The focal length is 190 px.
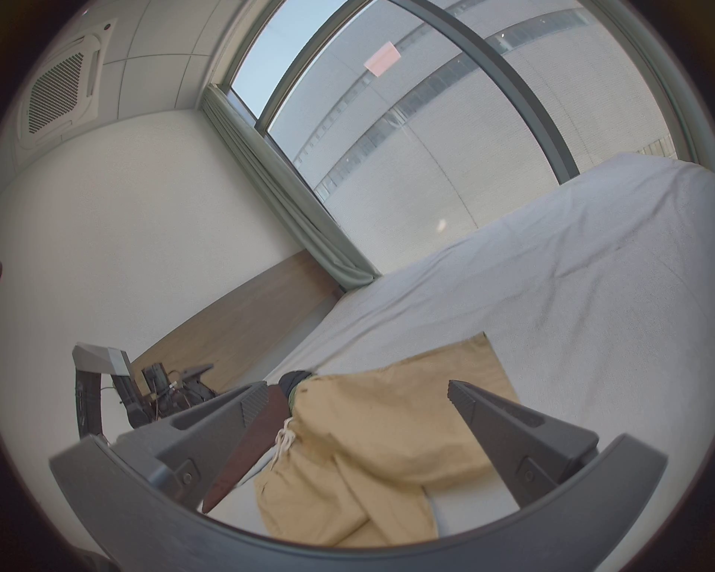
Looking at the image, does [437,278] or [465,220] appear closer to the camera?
[437,278]

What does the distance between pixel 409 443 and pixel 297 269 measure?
1267 mm

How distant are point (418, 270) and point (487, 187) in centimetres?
62.3

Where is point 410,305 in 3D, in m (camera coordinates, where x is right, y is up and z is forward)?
(0.180, -0.061, 0.624)

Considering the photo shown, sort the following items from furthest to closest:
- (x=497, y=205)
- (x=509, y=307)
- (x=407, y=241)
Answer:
(x=407, y=241) → (x=497, y=205) → (x=509, y=307)

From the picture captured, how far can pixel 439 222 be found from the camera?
3.497ft

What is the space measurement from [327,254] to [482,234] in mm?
951

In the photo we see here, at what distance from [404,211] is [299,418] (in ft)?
3.793

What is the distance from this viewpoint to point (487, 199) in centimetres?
88.1

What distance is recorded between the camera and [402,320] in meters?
0.571

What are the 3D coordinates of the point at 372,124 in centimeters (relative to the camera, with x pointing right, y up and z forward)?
(9.4, 97.9, 95.2)

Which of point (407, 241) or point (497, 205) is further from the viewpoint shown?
point (407, 241)

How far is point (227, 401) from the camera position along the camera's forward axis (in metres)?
0.061

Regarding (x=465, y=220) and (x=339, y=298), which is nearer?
(x=465, y=220)

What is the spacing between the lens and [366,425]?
0.275 metres

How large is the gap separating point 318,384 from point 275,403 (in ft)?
0.591

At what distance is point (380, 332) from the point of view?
594mm

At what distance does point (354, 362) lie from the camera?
0.528 metres

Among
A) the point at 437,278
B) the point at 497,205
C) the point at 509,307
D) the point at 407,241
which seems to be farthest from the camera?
the point at 407,241

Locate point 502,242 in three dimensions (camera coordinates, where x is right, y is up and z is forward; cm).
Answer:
(49.1, 14.6, 54.5)

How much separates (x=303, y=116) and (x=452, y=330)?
1614 millimetres

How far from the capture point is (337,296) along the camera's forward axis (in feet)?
4.820

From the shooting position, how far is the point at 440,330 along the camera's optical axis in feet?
1.341
